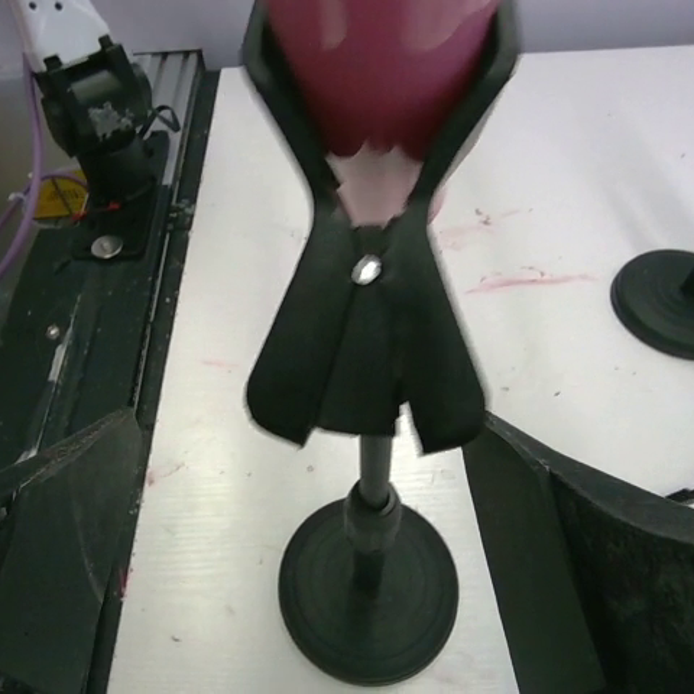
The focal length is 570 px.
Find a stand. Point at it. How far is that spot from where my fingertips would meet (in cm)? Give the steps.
Where the fingertips would meet: at (298, 425), depth: about 14.9 cm
Stand: at (367, 571), depth: about 31.3 cm
Ahead = object depth - fingertip depth = 31.3 - 14.9 = 16.4 cm
Right of the fingertips: about 3.1 cm
Down from the fingertips: about 10.3 cm
Total distance = sqrt(ahead^2 + right^2 + down^2) = sqrt(16.4^2 + 3.1^2 + 10.3^2) = 19.6 cm
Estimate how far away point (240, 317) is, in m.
0.485
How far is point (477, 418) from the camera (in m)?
0.091
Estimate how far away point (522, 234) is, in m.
0.526
